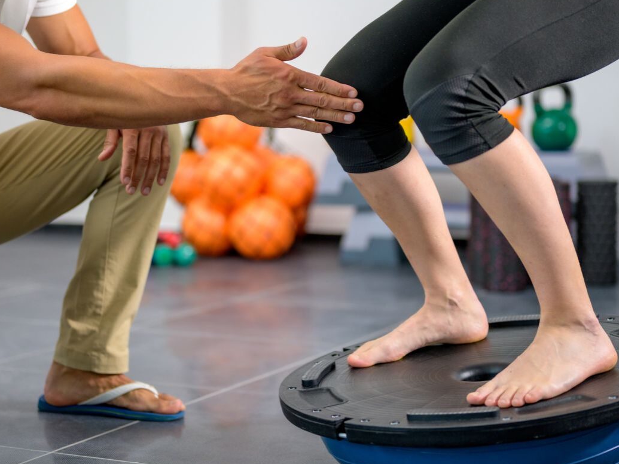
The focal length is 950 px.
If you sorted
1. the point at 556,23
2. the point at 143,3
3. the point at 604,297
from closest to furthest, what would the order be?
1. the point at 556,23
2. the point at 604,297
3. the point at 143,3

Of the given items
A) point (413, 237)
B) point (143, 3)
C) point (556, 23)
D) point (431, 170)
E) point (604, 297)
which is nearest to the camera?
point (556, 23)

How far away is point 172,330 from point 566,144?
185 centimetres

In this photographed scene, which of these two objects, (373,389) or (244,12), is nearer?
(373,389)

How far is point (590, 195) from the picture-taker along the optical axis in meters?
3.42

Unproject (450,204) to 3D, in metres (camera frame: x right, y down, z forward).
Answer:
(0.61, -0.12, 4.08)

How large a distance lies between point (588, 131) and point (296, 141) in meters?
1.39

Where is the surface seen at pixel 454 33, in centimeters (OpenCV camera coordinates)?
(20, -28, 132)

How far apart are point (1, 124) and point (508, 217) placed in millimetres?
4346

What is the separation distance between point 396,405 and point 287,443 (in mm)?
390

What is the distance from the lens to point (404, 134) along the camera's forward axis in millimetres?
1611

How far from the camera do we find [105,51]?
16.3 feet

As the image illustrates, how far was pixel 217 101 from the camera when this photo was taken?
144cm

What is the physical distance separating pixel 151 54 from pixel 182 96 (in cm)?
342

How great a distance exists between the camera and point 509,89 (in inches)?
51.7

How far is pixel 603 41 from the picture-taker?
1.35 m

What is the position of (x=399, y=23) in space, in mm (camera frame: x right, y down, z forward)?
(149, -345, 1564)

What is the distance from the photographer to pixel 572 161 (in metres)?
3.69

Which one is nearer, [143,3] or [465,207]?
[465,207]

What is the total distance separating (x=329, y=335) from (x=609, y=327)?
3.65 ft

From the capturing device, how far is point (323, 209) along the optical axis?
15.4ft

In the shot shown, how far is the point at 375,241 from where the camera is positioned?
3928mm

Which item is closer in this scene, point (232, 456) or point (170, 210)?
point (232, 456)
